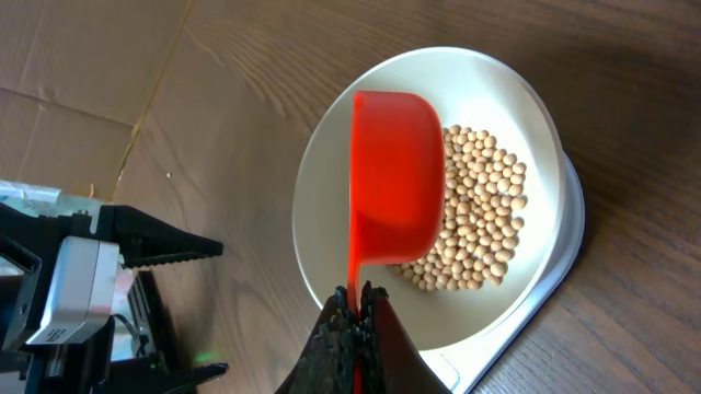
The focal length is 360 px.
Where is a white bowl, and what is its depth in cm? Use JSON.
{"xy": [478, 93], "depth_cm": 20.7}
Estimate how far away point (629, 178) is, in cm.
21.0
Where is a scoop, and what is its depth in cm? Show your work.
Pixel: (398, 160)
Endpoints: (350, 201), (443, 202)
Apparent size = √((443 - 350)² + (202 - 201)²) = 93 px
Actual size ≈ 2.7 cm
Depth = focal length · actual size / apparent size = 360 · 2.7 / 93 = 10.5 cm
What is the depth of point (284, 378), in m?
0.370
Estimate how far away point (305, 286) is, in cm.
37.5
